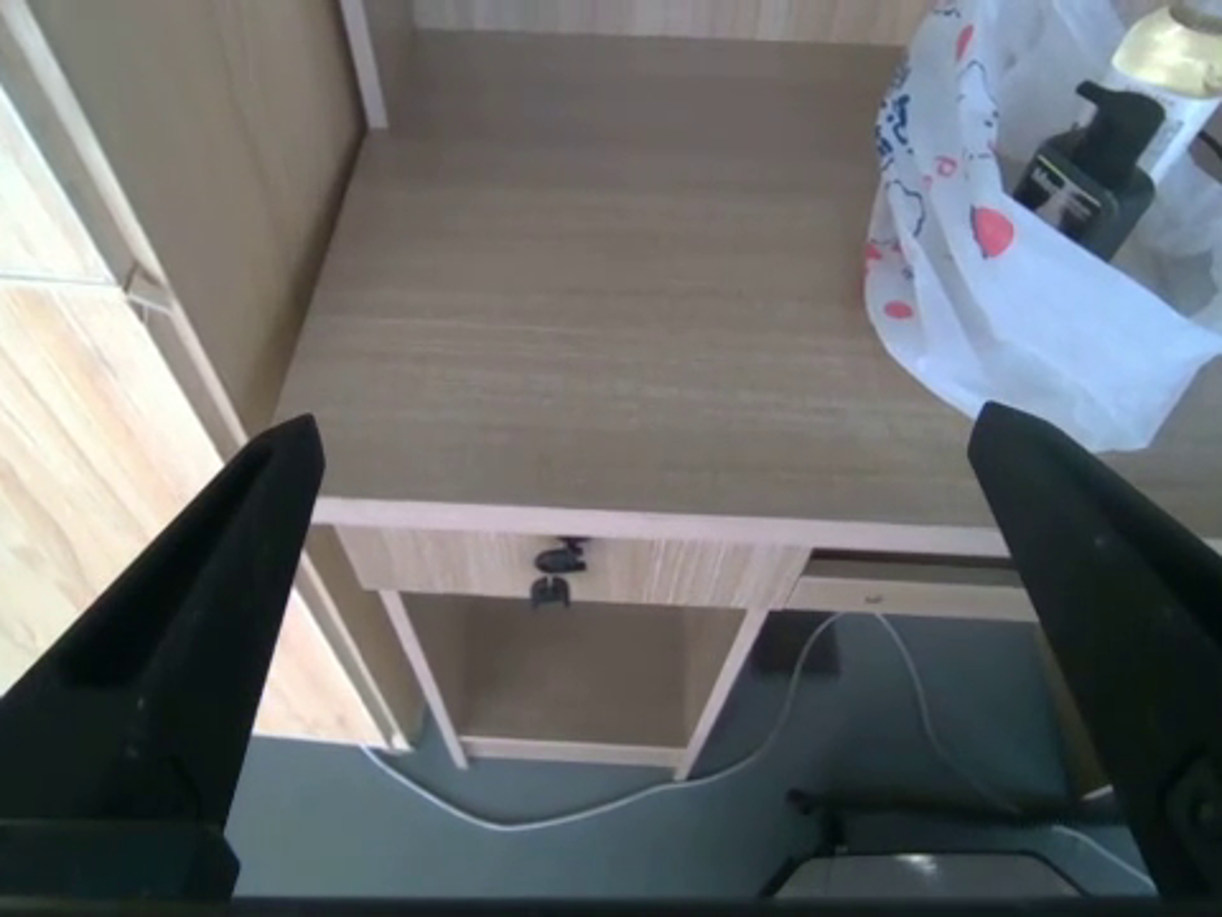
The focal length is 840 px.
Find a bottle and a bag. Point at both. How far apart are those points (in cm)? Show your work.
Bottle: at (1083, 189), depth ≈ 45.7 cm
Bag: at (1055, 332), depth ≈ 42.7 cm
Difference in the image plane ≈ 9.0 cm
Depth difference = 45.7 - 42.7 = 3.0 cm
Distance = sqrt(difference in the image plane^2 + depth difference^2) = sqrt(9.0^2 + 3.0^2) = 9.5 cm
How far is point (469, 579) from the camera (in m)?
0.547
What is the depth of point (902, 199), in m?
0.503
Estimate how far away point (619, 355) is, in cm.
50.5
